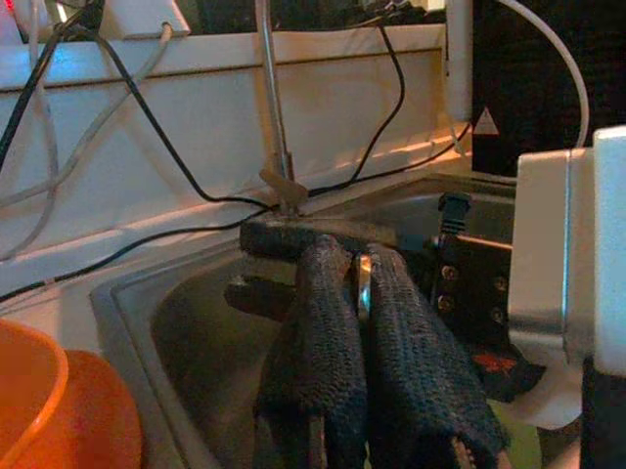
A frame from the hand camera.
Q: I want to know how far the spot at pixel <594, 336> is from the camera.
A: 75 mm
B: 51 mm
A: A
Q: how far is the spot at pixel <199, 95> from the spot at pixel <447, 291> in real life
A: 687 mm
B: 436 mm
A: B
Q: Along the viewing direction, how far away is the spot at pixel <109, 149>?
A: 1751 mm
B: 868 mm
C: 3533 mm
D: 430 mm
A: D
Q: How much distance separates the camera from the spot at pixel <447, 291>?
A: 128 mm
B: 183 mm
A: A
